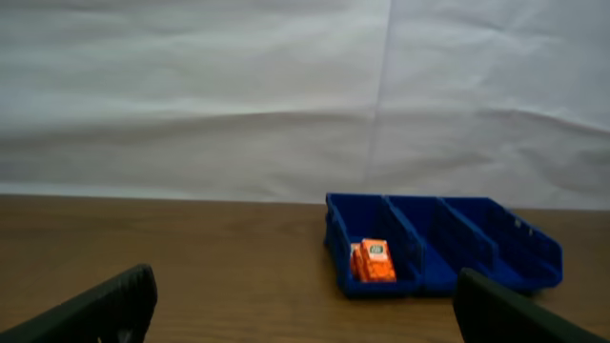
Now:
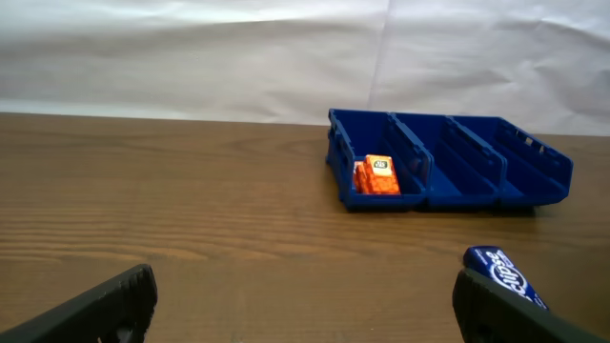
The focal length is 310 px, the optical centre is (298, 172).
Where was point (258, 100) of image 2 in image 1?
[259, 181]
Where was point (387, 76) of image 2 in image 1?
[380, 159]
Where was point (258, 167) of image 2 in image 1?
[258, 250]
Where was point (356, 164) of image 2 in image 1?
[353, 248]
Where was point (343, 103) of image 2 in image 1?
[340, 184]
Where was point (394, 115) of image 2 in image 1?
[387, 199]
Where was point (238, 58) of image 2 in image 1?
[242, 144]
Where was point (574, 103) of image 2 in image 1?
[559, 180]
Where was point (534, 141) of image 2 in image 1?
[522, 223]
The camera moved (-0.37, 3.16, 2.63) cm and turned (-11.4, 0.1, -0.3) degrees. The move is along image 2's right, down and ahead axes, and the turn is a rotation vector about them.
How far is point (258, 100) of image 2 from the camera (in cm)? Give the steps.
Match in image 1: (259, 181)
Lens distortion: small
With the camera's turn undone = (259, 181) rotated by (11.4, -0.1, 0.3) degrees = (258, 119)
Disparity in y = 119 − 100 = 19 px
Pixels from centre = 119 − 172 = -53 px
Depth = (focal length × move down − pixels from centre × move ahead) ÷ disparity = (310 × 3.16 − (-53) × 2.63) ÷ 19 = (979.6 − (-139.39)) ÷ 19 = 1118.99 ÷ 19 = 58.9 cm
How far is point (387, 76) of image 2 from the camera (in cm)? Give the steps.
Match in image 1: (380, 159)
Lens distortion: small
With the camera's turn undone = (380, 159) rotated by (11.4, -0.1, 0.3) degrees = (382, 96)
Disparity in y = 96 − 76 = 20 px
Pixels from centre = 96 − 172 = -76 px
Depth = (focal length × move down − pixels from centre × move ahead) ÷ disparity = (310 × 3.16 − (-76) × 2.63) ÷ 20 = (979.6 − (-199.88)) ÷ 20 = 1179.48 ÷ 20 = 59.0 cm
